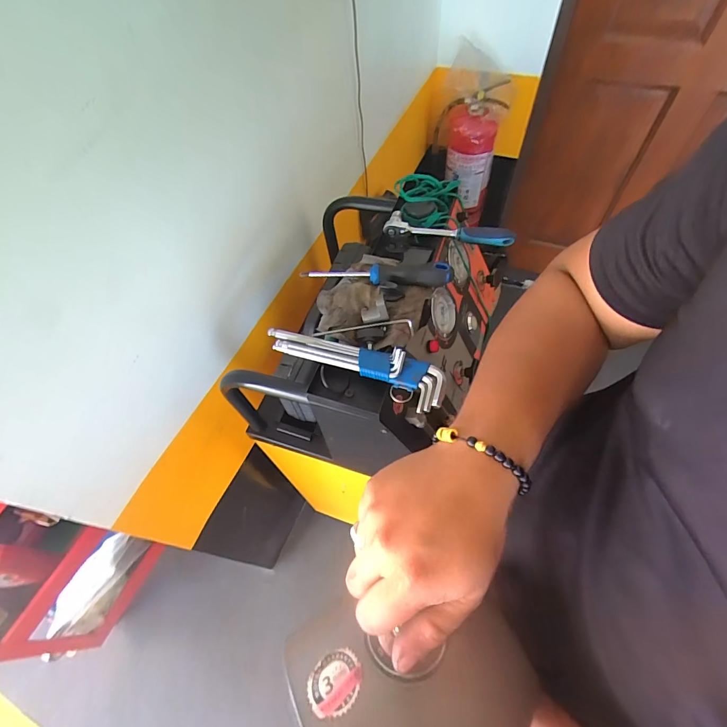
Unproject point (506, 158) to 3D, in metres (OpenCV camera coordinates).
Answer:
(0.491, -0.702, 1.302)

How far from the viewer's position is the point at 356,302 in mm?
495

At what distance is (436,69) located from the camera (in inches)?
38.50

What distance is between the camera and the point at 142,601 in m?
1.14

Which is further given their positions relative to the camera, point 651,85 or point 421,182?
point 651,85

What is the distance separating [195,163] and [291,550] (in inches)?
45.05

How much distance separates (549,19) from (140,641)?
2135mm

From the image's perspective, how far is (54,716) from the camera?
1059 mm

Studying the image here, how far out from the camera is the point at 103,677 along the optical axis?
3.602ft

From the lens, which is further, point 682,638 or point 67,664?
point 67,664

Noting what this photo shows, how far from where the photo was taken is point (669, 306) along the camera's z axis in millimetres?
272

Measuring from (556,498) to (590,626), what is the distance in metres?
0.09

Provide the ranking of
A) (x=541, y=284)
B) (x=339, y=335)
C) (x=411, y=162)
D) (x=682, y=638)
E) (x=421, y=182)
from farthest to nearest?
(x=411, y=162)
(x=421, y=182)
(x=339, y=335)
(x=541, y=284)
(x=682, y=638)

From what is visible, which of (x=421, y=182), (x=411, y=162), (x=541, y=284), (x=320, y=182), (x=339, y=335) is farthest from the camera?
(x=411, y=162)

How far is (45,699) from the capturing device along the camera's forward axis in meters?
1.08

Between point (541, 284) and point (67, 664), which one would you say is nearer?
point (541, 284)

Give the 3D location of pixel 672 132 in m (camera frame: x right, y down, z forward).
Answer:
(0.987, -0.738, 1.214)

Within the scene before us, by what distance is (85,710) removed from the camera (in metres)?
1.07

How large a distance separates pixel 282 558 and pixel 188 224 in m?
1.03

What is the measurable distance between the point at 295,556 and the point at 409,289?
1.07 m

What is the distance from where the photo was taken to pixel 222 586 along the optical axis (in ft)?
3.88

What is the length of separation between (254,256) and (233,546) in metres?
0.67

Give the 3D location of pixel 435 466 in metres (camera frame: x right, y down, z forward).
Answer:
(0.048, 0.070, 0.256)
